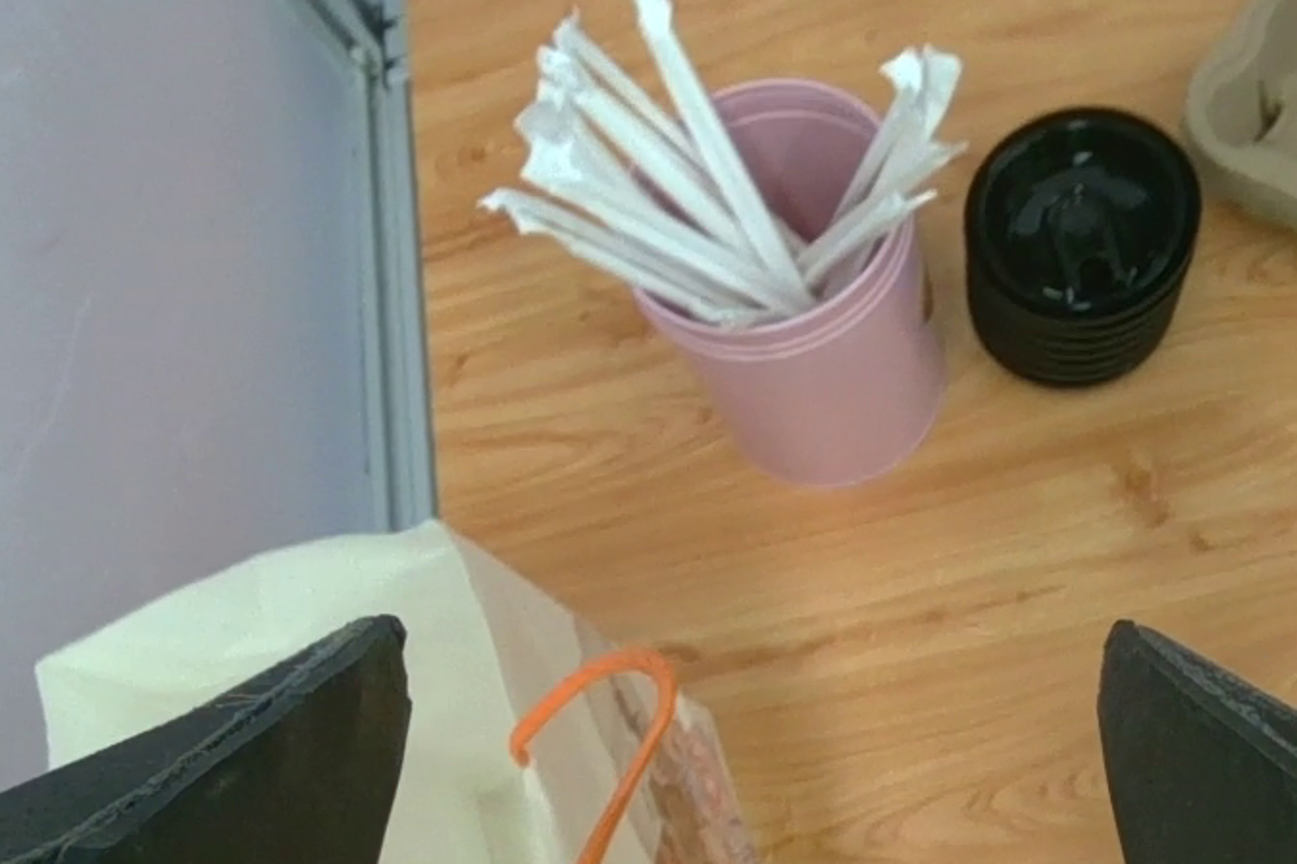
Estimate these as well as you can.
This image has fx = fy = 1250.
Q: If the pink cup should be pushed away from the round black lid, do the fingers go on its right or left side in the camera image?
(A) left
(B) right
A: B
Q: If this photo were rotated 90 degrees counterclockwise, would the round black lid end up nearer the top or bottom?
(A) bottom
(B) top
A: B
